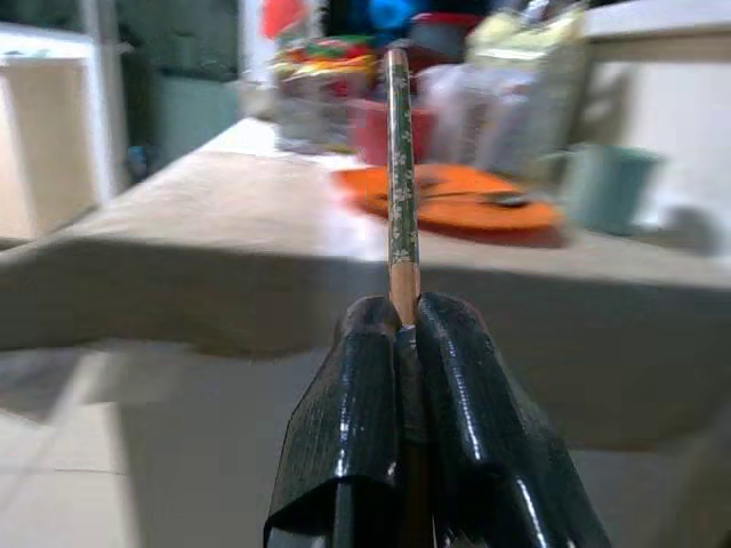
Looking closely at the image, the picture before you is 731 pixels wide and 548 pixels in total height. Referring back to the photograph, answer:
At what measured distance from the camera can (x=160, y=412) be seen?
0.398m

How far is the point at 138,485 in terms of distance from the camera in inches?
17.68

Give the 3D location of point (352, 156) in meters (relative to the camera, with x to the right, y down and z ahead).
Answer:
(-0.023, -0.179, 0.710)

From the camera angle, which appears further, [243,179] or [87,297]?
[243,179]

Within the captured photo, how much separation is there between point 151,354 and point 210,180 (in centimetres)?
20.2

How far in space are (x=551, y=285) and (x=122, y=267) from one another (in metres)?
0.314

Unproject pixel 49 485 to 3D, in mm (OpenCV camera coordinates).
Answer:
(-561, 377, 808)

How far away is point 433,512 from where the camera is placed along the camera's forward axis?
63 millimetres

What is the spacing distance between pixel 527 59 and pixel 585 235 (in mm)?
300

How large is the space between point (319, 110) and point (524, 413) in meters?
0.700

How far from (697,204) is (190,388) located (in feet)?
1.756

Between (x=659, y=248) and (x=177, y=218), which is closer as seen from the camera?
(x=177, y=218)

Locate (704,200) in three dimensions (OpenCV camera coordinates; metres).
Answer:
(0.354, -0.076, 0.478)

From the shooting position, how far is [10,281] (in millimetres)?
310

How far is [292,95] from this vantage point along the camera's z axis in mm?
702

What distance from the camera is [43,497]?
814 millimetres

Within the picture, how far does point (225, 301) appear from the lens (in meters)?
0.338

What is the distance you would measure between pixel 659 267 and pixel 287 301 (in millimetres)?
320

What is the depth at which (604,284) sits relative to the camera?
1.184ft

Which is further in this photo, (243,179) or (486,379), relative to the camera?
(243,179)

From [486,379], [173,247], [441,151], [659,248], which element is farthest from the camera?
[441,151]

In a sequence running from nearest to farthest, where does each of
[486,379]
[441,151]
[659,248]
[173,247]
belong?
[486,379] → [173,247] → [659,248] → [441,151]

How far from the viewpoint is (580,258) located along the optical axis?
0.393 metres
